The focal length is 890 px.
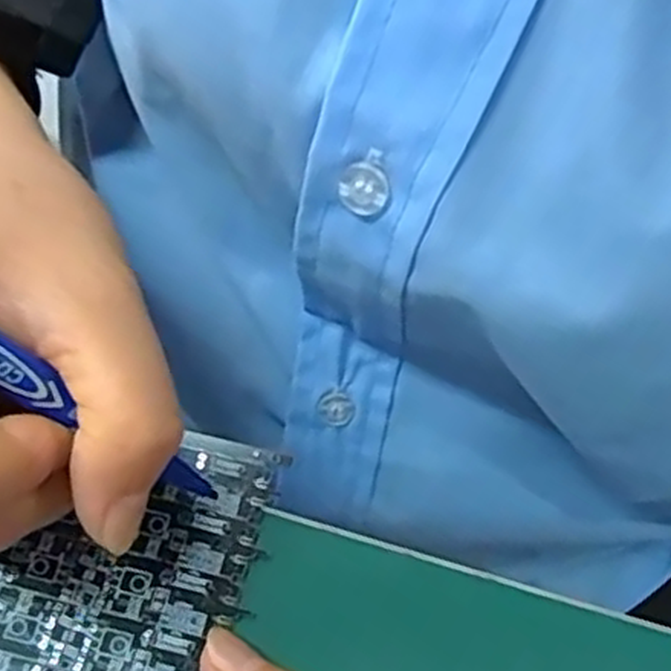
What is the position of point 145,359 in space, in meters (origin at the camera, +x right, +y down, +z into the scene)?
(-0.038, 0.005, 0.180)

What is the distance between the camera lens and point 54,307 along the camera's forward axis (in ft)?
0.58

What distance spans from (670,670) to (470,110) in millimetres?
142

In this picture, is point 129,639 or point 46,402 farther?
point 129,639

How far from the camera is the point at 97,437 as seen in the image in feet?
0.57

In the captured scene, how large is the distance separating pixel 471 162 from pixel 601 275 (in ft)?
0.11

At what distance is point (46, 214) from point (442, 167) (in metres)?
0.08

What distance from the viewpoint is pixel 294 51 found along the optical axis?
193 millimetres

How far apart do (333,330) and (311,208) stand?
6.0cm

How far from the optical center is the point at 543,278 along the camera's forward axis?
0.627ft

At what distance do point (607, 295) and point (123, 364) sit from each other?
0.10 meters

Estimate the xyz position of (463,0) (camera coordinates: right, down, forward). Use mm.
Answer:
(23, -60, 179)

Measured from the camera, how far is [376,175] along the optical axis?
20.1cm

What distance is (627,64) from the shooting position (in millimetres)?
171

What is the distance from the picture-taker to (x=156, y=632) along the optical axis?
0.681 ft

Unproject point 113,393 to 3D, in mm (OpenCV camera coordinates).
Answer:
(-44, 12, 175)

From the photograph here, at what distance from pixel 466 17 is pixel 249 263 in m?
0.10

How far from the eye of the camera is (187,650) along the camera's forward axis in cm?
20.5

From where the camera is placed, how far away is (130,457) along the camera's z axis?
0.18 meters
